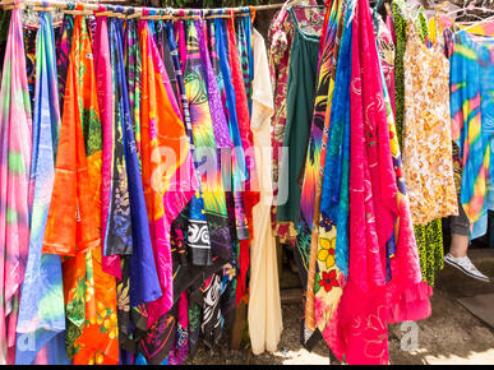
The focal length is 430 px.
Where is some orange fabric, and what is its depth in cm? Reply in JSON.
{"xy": [83, 214], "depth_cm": 159.7}
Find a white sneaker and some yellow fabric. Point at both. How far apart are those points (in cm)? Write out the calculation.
White sneaker: pixel (466, 267), depth ≈ 212.4 cm
Yellow fabric: pixel (261, 218), depth ≈ 209.5 cm
Gap in the image plane ≈ 105.5 cm
Depth gap = 212.4 − 209.5 = 2.9 cm
Straight-line distance = √(gap in the image plane² + depth gap²) = √(105.5² + 2.9²) = 105.5 cm
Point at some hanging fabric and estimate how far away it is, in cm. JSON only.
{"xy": [9, 202], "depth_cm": 153.0}
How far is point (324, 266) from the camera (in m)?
1.581
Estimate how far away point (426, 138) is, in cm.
188.5
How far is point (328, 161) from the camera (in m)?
1.559
